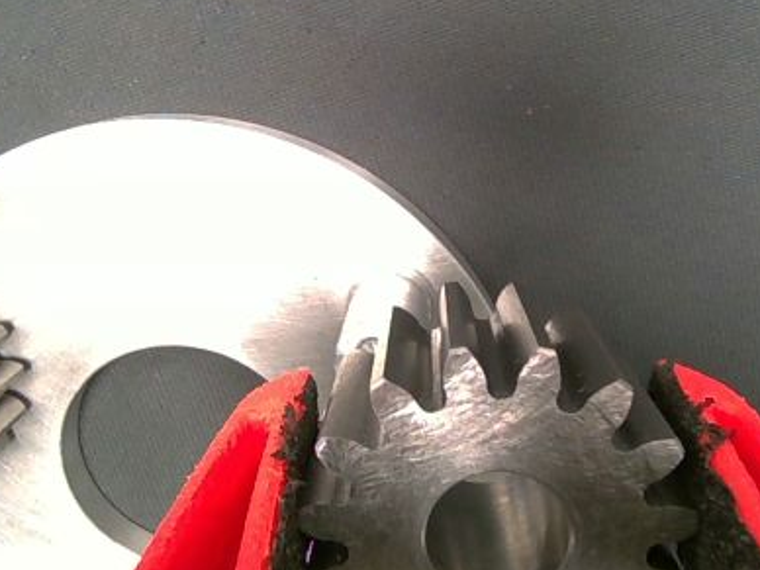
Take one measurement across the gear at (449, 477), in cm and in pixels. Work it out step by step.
Real size ≈ 3.6 cm
Endpoints: (314, 477), (663, 477)
Size in the image = 663 - 314 = 349 px
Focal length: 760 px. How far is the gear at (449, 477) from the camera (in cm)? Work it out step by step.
Distance = focal length × real size / size in the image = 760 × 3.6 / 349 = 7.8 cm
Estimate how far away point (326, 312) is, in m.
0.15
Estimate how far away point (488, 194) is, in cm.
14.5
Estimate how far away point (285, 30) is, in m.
0.14
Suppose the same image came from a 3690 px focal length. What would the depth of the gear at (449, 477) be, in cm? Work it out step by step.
Distance = focal length × real size / size in the image = 3690 × 3.6 / 349 = 38.1 cm
